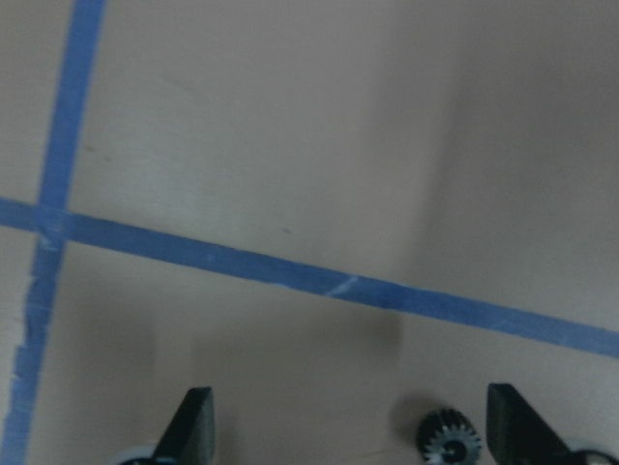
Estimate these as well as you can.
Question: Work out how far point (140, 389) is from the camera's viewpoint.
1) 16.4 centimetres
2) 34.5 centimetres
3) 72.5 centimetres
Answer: 1

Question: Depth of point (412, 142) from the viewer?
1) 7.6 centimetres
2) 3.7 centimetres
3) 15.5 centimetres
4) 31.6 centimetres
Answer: 3

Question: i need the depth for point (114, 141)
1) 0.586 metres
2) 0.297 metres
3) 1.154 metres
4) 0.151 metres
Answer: 4

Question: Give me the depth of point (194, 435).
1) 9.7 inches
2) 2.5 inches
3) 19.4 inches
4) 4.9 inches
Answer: 4

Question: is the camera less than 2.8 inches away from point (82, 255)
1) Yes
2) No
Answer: 2

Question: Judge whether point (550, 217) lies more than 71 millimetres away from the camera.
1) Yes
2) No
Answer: 1

